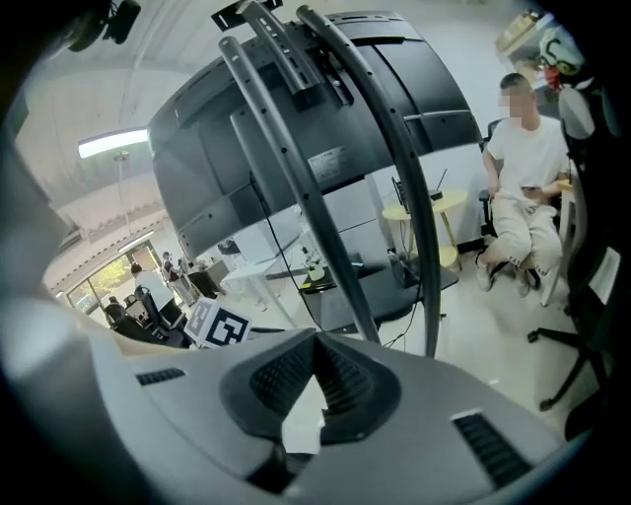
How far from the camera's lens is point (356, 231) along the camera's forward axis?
3.714 feet

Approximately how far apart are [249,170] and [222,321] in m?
0.37

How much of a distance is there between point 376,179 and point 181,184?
1.35m

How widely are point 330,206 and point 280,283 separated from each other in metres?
1.81

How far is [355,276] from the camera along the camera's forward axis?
32.3 cm

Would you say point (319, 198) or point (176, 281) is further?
point (176, 281)

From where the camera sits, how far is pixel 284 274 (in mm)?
2640

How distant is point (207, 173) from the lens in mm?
366

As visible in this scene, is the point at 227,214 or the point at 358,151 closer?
the point at 358,151

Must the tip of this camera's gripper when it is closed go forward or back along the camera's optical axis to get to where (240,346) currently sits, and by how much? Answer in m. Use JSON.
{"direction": "back", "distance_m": 0.037}

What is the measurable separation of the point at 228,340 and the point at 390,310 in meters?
0.42

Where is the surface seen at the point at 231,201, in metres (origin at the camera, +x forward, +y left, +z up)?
(0.372, 0.232, 0.134)

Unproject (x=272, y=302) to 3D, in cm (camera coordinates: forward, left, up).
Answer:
(120.7, 36.0, -44.6)

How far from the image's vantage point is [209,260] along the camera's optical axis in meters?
3.36

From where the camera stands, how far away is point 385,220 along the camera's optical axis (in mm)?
1270

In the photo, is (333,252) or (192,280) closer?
(333,252)

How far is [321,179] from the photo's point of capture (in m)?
0.33

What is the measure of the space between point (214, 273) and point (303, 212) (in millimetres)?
3748

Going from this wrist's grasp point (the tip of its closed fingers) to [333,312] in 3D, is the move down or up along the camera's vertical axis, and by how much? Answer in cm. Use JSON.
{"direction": "down", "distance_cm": 16.7}

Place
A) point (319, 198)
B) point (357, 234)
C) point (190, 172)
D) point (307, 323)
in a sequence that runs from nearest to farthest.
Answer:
1. point (319, 198)
2. point (190, 172)
3. point (357, 234)
4. point (307, 323)

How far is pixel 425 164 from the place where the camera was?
0.91 metres

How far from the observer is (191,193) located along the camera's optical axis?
390 mm

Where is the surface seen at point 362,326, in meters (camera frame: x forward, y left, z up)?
(0.365, -0.127, -0.207)

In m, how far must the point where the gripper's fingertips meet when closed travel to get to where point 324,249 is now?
0.20

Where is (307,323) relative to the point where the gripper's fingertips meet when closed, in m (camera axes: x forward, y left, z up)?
(1.326, 0.073, -0.693)

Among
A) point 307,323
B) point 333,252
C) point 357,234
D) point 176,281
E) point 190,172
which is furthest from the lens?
point 176,281

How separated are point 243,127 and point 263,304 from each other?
7.563 ft
